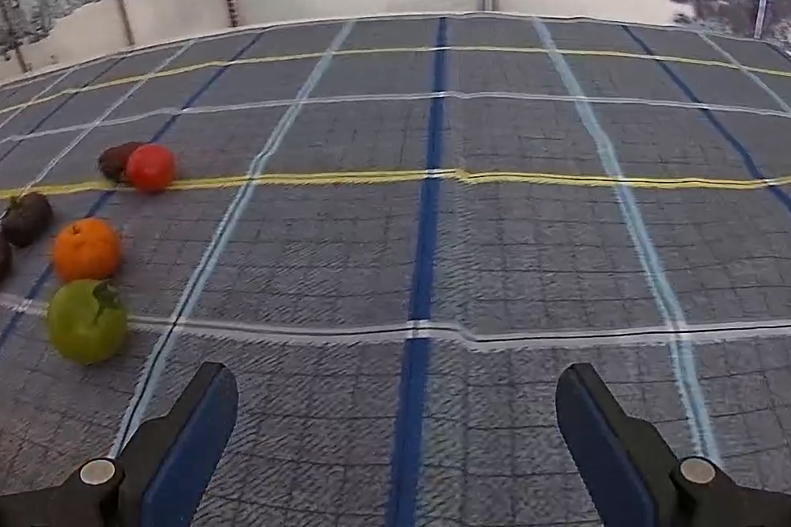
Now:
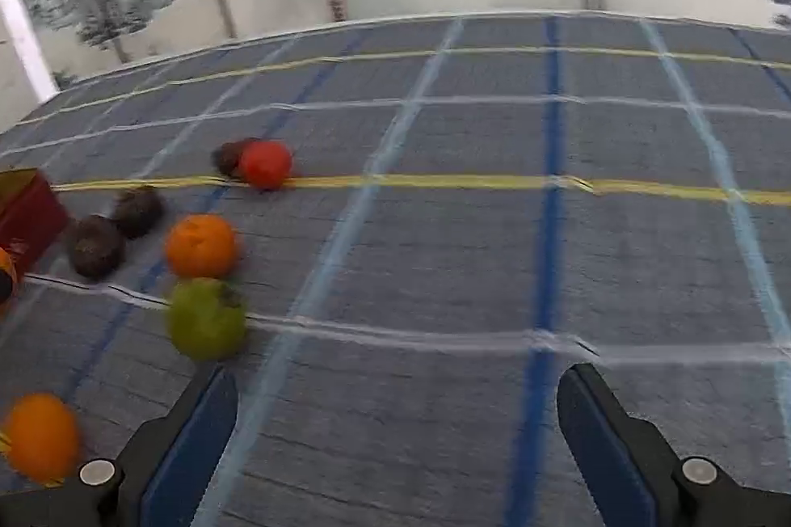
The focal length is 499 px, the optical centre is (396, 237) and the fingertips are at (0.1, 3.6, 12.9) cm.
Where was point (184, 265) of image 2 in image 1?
[69, 270]
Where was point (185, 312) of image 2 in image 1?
[65, 315]
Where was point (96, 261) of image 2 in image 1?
out of view
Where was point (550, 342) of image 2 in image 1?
[428, 331]
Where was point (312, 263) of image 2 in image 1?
[192, 263]
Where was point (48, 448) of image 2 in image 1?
out of view
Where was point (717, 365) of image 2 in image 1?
[605, 348]
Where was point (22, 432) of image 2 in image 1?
out of view
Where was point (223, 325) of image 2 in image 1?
[102, 327]
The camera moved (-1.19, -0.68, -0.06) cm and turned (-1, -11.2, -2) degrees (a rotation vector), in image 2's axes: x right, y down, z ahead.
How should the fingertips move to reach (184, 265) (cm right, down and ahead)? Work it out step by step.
Same point in image 1: (69, 270)
Lens distortion: large, but it mostly cancels out here
Without the rotation = (69, 270) rotated by (1, 11.2, 2) degrees = (194, 250)
Disparity in y = 250 - 265 = -15 px
Pixels from centre = 250 - 237 = 13 px
Depth = (focal length × move down - pixels from centre × move ahead) / disparity = (499 × (-0.68) - 13 × (-0.06)) / (-15) = (-339.32 - (-0.78)) / (-15) = -338.54 / (-15) = 22.6 cm
Right of the camera ≈ -10.2 cm
Down from the camera ≈ 1.4 cm
Offset = (right, down, depth) - fingertips = (-10.2, 1.4, 22.6) - (0.1, 3.6, 12.9) = (-10.3, -2.2, 9.7) cm
Between the fingers? no
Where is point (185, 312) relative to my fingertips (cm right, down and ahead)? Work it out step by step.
Same point in image 1: (65, 315)
Lens distortion: too large to triangulate
Estimated depth ≈ 18.7 cm
Right of the camera ≈ -8.5 cm
Down from the camera ≈ 3.0 cm
Offset = (right, down, depth) - fingertips = (-8.5, 3.0, 18.7) - (0.1, 3.6, 12.9) = (-8.6, -0.6, 5.8) cm
Between the fingers? no
